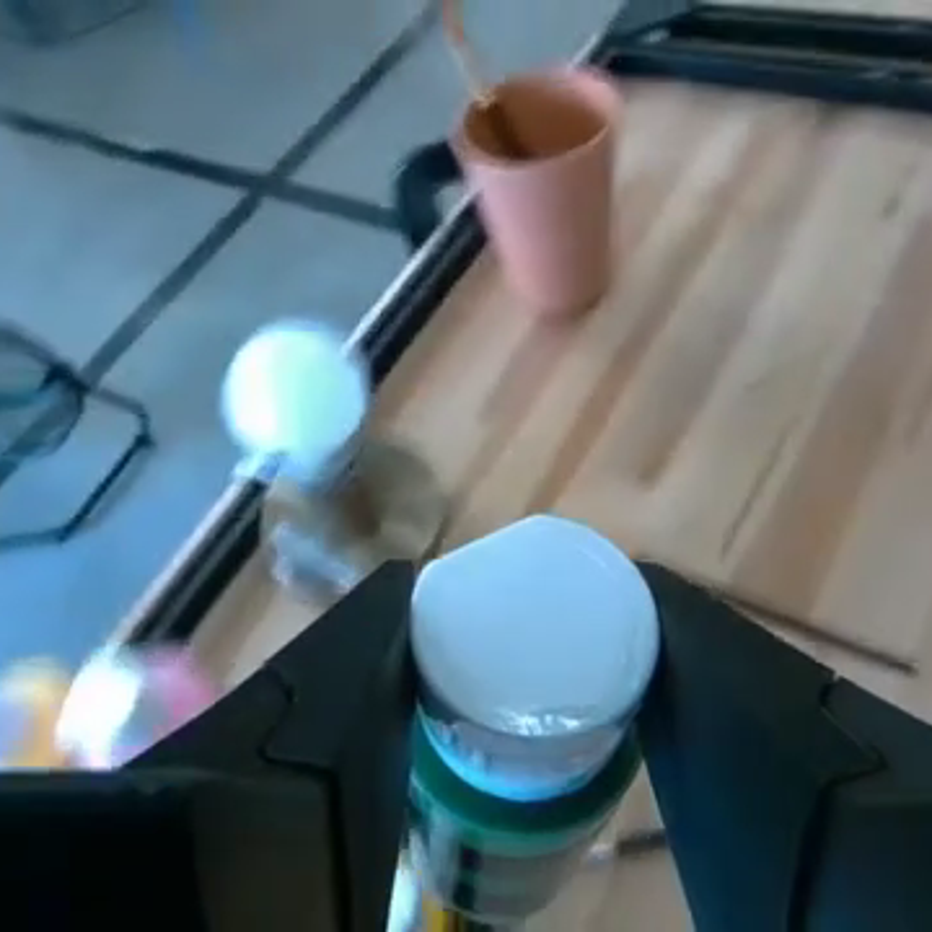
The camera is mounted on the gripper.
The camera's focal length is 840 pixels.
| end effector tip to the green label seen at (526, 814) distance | 1.0 in |
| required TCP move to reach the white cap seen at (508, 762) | Left 0.1 in, down 0.2 in and back 0.9 in |
